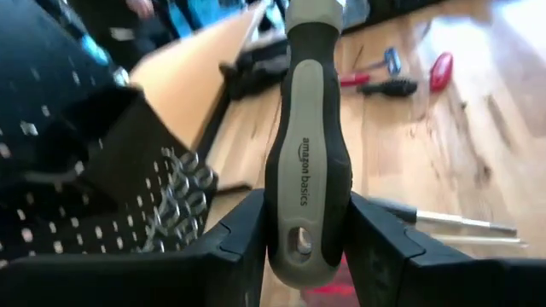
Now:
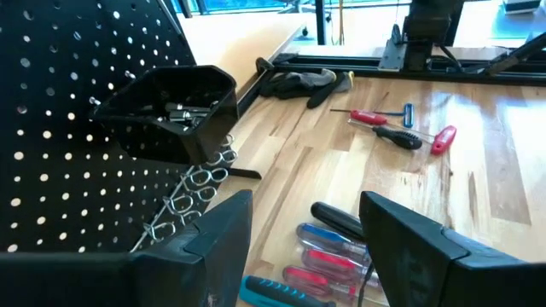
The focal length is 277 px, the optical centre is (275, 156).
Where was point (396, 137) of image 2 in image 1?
[386, 89]
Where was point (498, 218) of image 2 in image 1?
[544, 137]
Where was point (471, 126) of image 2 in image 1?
[468, 43]
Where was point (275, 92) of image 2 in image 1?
[246, 91]
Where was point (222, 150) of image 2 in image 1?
[192, 173]
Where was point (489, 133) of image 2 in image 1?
[493, 43]
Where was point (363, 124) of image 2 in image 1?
[344, 89]
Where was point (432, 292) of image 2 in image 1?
on the gripper
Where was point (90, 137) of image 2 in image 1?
out of view
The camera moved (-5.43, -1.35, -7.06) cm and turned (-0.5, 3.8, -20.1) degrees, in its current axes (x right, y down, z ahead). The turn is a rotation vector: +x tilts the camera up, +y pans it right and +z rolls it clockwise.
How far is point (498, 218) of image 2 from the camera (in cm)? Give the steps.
In image 1: (544, 137)
Lens distortion: small
Without the rotation = (544, 137) rotated by (0.5, -3.8, 20.1) degrees = (502, 221)
Disparity in x = 502 - 498 = 4 px, too small to triangulate
Depth by eye ≈ 38.3 cm
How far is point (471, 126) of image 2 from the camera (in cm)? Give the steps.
In image 1: (468, 43)
Lens distortion: small
Without the rotation = (468, 43) rotated by (0.5, -3.8, 20.1) degrees = (468, 113)
Disparity in y = 113 - 126 = -13 px
Pixels from centre = 113 - 156 = -43 px
Depth = (focal length * move down - pixels from centre * move ahead) / disparity = (277 * (-1.35) - (-43) * (-7.06)) / (-13) = (-373.95 - 303.58) / (-13) = -677.53 / (-13) = 52.1 cm
